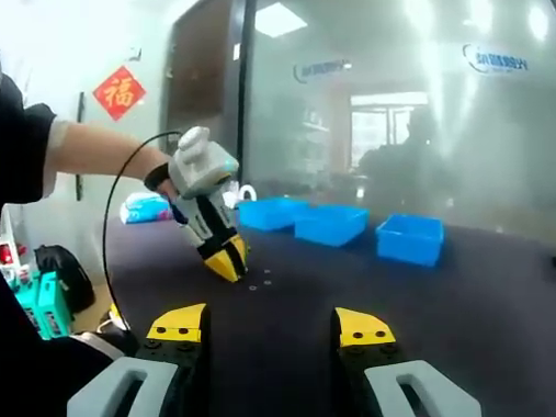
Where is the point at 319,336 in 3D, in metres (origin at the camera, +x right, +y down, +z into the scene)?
(0.039, 0.120, 0.192)

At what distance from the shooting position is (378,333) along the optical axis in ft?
0.268

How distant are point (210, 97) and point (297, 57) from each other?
0.707 metres

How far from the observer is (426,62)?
505mm

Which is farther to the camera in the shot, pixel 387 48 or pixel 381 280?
pixel 387 48

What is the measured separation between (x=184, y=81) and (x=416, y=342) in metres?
1.848

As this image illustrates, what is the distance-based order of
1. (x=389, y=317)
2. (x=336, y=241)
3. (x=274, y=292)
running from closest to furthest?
(x=389, y=317) → (x=274, y=292) → (x=336, y=241)

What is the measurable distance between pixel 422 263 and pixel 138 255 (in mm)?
486

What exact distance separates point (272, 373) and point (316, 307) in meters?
0.106

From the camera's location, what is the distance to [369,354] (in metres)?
0.068

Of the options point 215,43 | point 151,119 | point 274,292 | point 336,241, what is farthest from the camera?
point 151,119

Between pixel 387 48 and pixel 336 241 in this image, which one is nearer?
pixel 336 241

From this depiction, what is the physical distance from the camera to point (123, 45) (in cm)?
117.6

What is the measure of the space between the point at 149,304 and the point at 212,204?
0.159m

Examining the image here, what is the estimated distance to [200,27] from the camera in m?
1.259

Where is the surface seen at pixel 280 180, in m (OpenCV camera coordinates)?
(0.009, -0.114, 0.948)

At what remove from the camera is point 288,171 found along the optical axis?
0.912 meters

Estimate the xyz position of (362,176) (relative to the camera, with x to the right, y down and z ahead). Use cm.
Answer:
(27.7, -10.5, 72.4)

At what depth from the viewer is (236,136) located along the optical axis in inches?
39.59

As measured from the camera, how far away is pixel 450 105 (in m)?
0.496

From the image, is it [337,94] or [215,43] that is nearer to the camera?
[337,94]

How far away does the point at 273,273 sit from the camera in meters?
0.327

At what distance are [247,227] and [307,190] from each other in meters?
0.379
